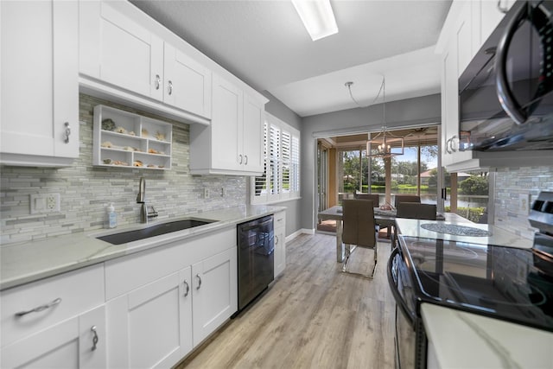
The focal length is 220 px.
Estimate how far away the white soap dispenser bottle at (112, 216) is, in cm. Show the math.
Edge pixels: (111, 202), (113, 228)
Physical size: about 18.1 cm
Apparent size = sqrt((113 - 111)^2 + (228 - 202)^2) = 26 px
Distance from the camera = focal length * physical size / apparent size = 220 * 18.1 / 26 = 153.2 cm
